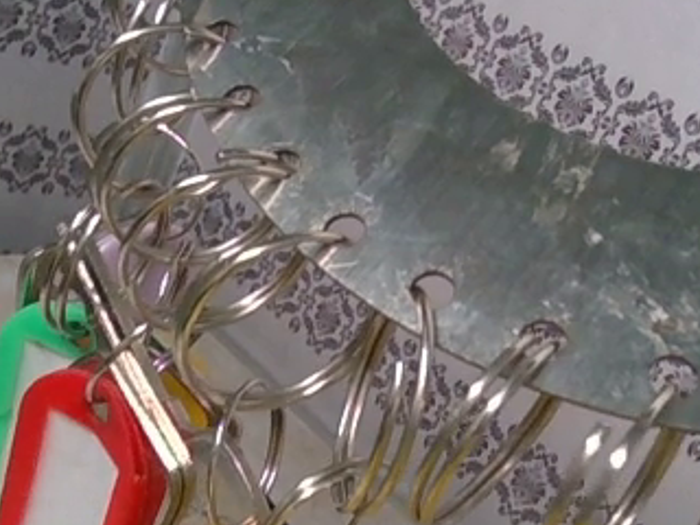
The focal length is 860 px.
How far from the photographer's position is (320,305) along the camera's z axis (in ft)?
2.597

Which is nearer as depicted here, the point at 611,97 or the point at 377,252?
the point at 377,252

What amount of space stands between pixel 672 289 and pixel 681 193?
10mm

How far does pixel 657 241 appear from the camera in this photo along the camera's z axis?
7.8 cm

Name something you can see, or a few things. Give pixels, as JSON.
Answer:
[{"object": "green tag", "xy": [3, 418]}, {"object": "red tag", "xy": [68, 517]}]

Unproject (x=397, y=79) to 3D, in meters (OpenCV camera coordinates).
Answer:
(0.005, -0.019, 0.093)

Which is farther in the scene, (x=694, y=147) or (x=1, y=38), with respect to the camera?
(x=1, y=38)

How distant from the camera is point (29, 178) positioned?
85.7cm

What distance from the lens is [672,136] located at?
59.1cm

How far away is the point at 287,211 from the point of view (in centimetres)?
8.8

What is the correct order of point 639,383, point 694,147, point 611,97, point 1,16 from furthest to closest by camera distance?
point 1,16, point 611,97, point 694,147, point 639,383

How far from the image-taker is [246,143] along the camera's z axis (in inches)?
3.68

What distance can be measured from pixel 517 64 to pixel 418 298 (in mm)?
622

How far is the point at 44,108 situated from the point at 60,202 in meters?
0.106

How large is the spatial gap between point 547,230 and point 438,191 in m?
0.012

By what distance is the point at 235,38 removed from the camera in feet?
0.335

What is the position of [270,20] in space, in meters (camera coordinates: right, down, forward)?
(-0.009, -0.028, 0.103)

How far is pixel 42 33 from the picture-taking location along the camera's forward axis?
788mm
